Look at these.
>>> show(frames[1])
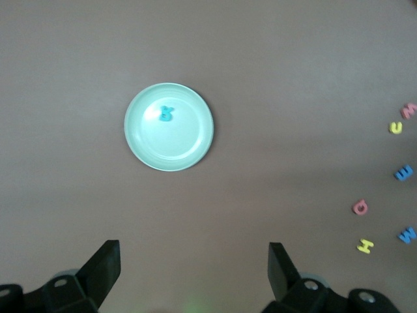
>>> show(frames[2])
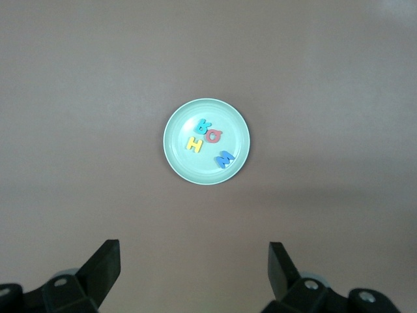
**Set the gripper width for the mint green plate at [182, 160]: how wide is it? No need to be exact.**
Looks like 202 millimetres.

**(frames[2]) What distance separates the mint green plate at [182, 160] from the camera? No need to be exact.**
Looks like 605 millimetres.

